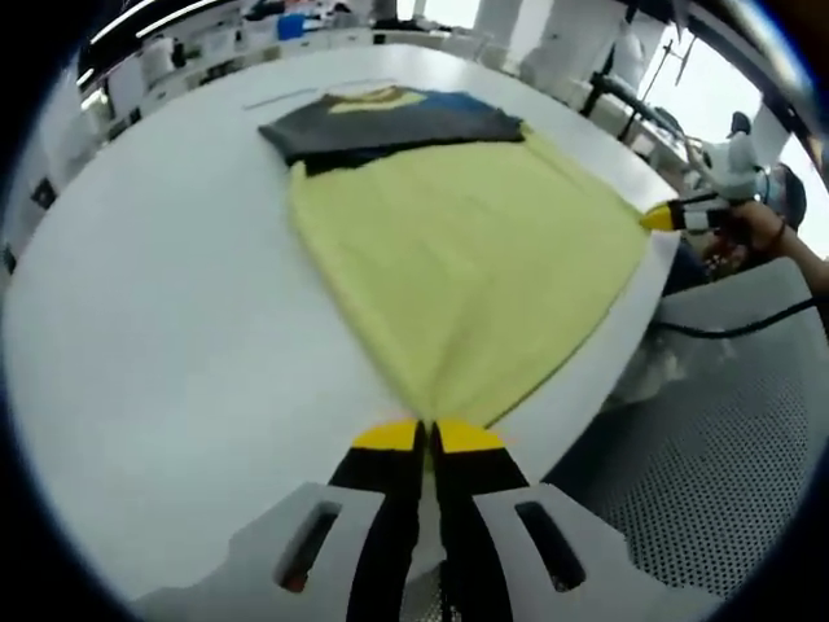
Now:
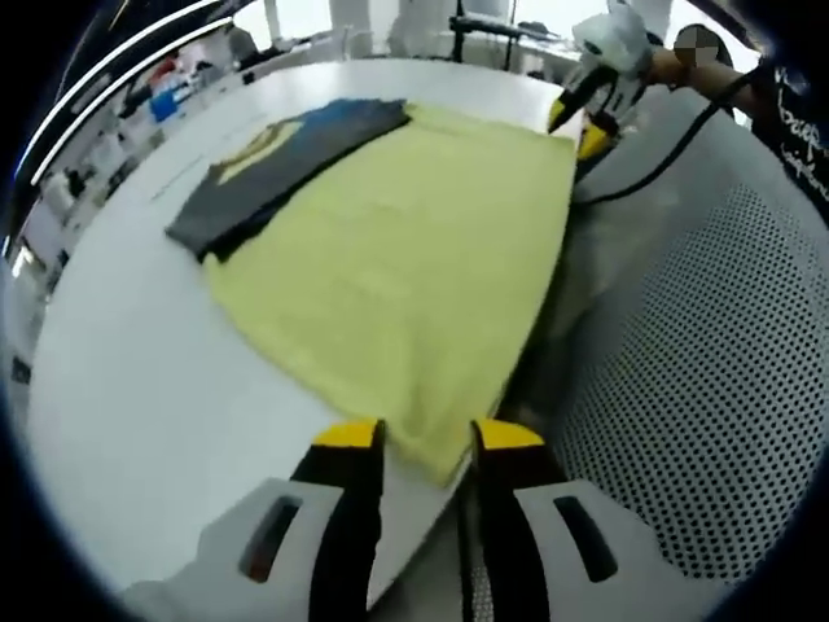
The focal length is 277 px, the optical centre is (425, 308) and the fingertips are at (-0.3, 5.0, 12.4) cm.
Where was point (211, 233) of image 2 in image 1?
[308, 147]
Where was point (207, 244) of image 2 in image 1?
[302, 153]
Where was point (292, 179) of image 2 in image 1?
[401, 138]
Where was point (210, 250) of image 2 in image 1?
[302, 160]
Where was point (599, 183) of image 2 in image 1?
[683, 310]
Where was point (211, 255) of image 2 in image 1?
[301, 165]
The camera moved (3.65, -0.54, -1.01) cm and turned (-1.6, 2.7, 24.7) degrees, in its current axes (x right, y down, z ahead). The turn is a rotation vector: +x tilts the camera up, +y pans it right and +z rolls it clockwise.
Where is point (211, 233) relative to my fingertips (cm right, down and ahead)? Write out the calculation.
In image 1: (308, 147)
Lens distortion: too large to triangulate
Depth ≈ 19.1 cm
Right of the camera ≈ -19.6 cm
Down from the camera ≈ -6.8 cm
From the fingertips = (right, down, depth) − fingertips = (-19.6, -6.8, 19.1) − (-0.3, 5.0, 12.4) = (-19.3, -11.8, 6.7) cm
Is that point where the fingertips would close? no
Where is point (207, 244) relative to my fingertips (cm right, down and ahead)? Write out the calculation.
In image 1: (302, 153)
Lens distortion: too large to triangulate
Depth ≈ 18.3 cm
Right of the camera ≈ -19.1 cm
Down from the camera ≈ -5.6 cm
From the fingertips = (right, down, depth) − fingertips = (-19.1, -5.6, 18.3) − (-0.3, 5.0, 12.4) = (-18.8, -10.6, 5.9) cm
Is that point where the fingertips would close? no
